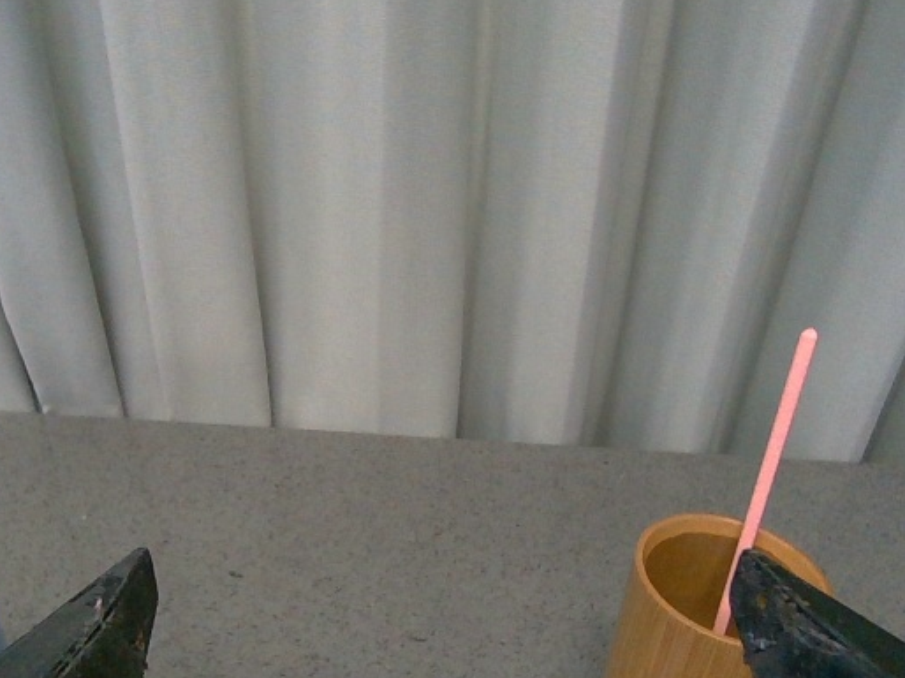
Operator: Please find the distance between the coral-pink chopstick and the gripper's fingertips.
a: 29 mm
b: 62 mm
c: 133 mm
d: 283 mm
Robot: d
